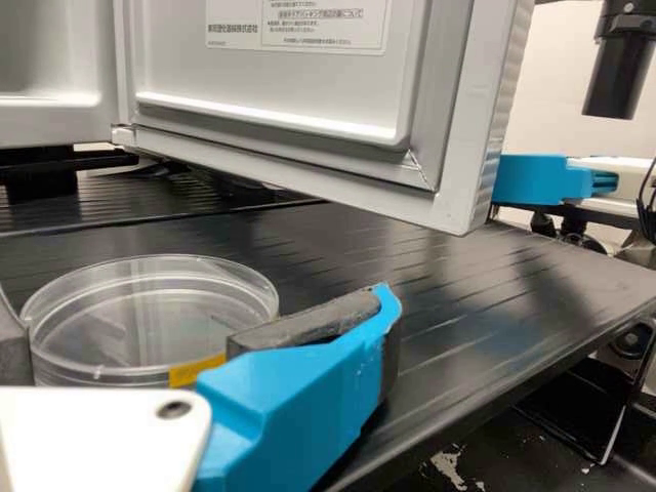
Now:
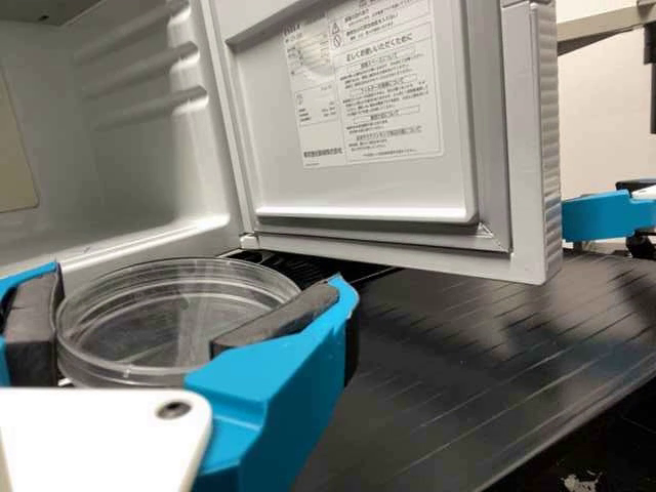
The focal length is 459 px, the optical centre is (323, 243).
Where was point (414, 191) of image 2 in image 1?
[338, 97]
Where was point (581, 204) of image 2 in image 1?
[518, 160]
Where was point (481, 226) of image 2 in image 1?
[409, 153]
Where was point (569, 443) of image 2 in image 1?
[465, 425]
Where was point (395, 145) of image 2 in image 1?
[326, 31]
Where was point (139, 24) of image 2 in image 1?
out of view
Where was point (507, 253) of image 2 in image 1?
[432, 193]
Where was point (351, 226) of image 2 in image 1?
[251, 131]
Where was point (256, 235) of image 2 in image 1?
[134, 128]
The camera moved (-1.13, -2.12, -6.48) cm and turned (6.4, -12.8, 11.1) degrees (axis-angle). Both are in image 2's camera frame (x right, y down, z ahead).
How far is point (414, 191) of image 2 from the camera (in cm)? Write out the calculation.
Match in image 1: (338, 97)
Lens distortion: small
Corrected for the turn = (338, 97) rotated by (-6.4, 12.8, -11.1) degrees = (417, 139)
Shift in y = 139 − 191 = -52 px
Pixels from centre = 139 − 243 = -104 px
Depth = (focal length × move down − pixels from centre × move ahead) / shift = (459 × (-2.12) − (-104) × (-6.48)) / (-52) = (-973.08 − 673.92) / (-52) = -1647 / (-52) = 31.7 cm
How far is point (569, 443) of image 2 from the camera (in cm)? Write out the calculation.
Match in image 1: (465, 425)
Lens distortion: small
Corrected for the turn = (465, 425) rotated by (-6.4, 12.8, -11.1) degrees = (645, 465)
Shift in x = 645 − 569 = 76 px
Pixels from centre = 645 − 323 = 322 px
Depth = (focal length × move right − pixels from centre × move ahead) / shift = (459 × (-1.13) − 322 × (-6.48)) / 76 = (-518.67 − (-2086.56)) / 76 = 1567.89 / 76 = 20.6 cm
